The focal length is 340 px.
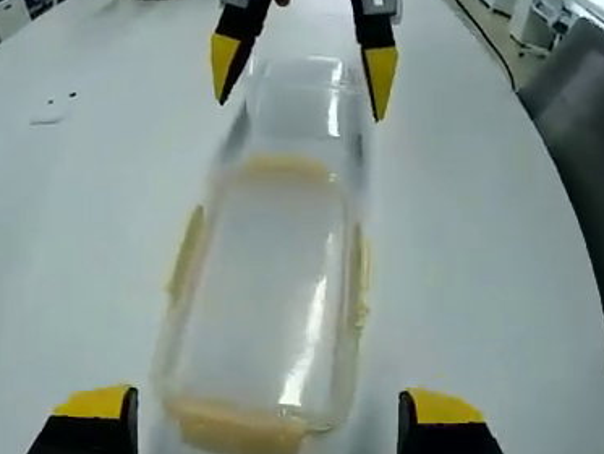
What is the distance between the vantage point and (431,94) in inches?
14.12

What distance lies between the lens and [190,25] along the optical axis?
0.467 meters

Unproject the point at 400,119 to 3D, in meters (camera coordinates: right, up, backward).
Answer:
(0.100, 0.107, -0.321)

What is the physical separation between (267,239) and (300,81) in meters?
0.209

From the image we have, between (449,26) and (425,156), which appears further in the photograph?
(449,26)

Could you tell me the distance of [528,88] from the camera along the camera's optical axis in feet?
1.260

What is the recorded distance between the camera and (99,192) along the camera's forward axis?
0.247 meters

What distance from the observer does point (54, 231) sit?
8.73 inches

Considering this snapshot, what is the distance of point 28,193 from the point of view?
244mm

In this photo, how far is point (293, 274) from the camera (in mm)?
214

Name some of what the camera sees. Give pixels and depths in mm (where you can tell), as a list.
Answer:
- clear plastic food container (263, 302)
- white table (18, 256): 205 mm

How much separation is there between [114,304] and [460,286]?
230 millimetres

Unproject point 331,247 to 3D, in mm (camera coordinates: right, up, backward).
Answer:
(19, -13, -227)

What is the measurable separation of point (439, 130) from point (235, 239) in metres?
0.230

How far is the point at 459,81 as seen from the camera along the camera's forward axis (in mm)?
390

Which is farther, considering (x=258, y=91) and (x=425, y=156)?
(x=258, y=91)

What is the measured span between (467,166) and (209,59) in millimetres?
322

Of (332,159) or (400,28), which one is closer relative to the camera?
(332,159)
